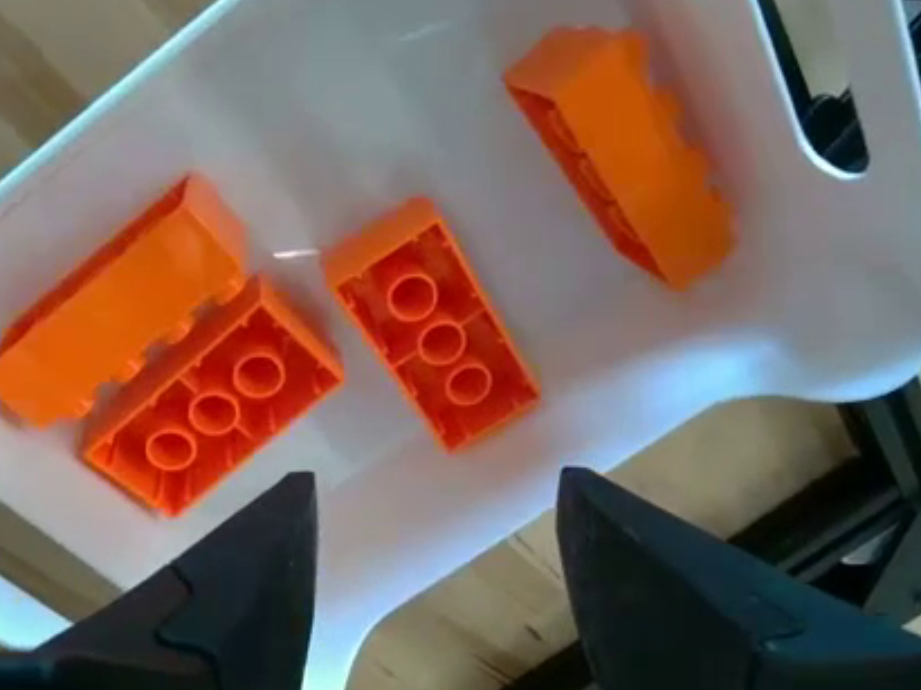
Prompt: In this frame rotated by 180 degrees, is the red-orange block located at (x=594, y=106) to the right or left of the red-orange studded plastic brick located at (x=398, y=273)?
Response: left

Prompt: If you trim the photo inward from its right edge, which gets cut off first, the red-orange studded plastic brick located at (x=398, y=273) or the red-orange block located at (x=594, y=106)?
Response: the red-orange block

